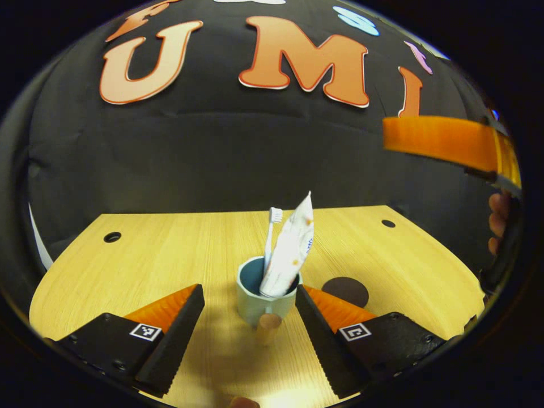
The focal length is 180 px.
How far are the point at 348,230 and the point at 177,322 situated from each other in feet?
1.674

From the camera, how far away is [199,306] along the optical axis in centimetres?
11.7

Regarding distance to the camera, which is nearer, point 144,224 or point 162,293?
point 162,293

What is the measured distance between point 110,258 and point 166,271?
168 millimetres

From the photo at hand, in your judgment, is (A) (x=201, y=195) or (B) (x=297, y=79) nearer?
(B) (x=297, y=79)

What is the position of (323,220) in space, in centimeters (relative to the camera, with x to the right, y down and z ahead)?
(16.0, 5.6, 54.5)

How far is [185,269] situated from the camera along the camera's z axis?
31.2cm

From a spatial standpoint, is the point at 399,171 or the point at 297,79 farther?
the point at 399,171

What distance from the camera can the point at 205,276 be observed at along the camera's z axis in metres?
0.305

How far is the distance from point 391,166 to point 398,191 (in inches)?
6.55

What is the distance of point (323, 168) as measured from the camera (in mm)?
537

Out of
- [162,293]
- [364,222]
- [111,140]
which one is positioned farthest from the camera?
[364,222]

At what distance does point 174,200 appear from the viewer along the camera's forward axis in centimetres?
49.5

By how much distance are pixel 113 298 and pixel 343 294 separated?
1.415ft

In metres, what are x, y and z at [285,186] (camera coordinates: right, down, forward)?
(0.041, -0.060, 0.549)

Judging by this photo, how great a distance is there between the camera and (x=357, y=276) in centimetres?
32.1

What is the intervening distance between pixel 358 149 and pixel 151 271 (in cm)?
67.8

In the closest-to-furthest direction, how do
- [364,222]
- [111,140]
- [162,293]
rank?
1. [162,293]
2. [111,140]
3. [364,222]

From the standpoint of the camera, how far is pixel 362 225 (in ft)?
1.748

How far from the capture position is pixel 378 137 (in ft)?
1.602

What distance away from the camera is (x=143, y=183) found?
1.434ft

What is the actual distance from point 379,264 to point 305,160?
377 mm

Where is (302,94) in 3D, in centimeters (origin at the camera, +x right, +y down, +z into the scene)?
(9.0, -32.2, 39.0)
